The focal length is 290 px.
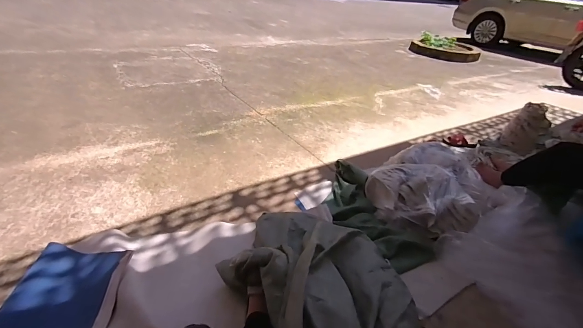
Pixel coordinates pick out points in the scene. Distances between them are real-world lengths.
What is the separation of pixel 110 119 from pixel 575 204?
9.378 feet

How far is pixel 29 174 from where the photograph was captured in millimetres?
1481

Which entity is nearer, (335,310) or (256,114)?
(335,310)

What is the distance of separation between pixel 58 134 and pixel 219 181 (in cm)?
118.7

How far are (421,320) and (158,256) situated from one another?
38.78 inches

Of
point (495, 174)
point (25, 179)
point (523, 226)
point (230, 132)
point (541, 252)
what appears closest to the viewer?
point (541, 252)

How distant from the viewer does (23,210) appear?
126.9 centimetres

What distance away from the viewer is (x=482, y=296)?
1099 millimetres

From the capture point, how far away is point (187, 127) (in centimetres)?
206.3

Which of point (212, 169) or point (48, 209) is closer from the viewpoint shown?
point (48, 209)

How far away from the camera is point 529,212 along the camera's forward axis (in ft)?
4.174

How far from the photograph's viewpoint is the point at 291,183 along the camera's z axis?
61.88 inches

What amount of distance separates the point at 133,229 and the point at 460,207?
143.2cm

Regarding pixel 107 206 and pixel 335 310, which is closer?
pixel 335 310

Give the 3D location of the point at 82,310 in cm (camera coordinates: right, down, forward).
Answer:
(-65.8, 46.2, 91.9)

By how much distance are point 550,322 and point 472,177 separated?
2.279 feet

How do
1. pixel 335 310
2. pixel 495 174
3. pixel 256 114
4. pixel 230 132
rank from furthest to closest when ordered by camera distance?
pixel 256 114
pixel 230 132
pixel 495 174
pixel 335 310

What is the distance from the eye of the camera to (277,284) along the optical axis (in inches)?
31.63

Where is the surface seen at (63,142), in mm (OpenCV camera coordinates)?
(-1401, -134, 1789)

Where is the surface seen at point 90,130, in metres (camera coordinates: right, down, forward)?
(-1.321, -0.219, 1.919)

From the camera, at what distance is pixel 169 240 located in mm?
1189

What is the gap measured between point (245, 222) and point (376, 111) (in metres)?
1.823

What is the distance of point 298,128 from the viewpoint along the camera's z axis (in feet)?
7.185
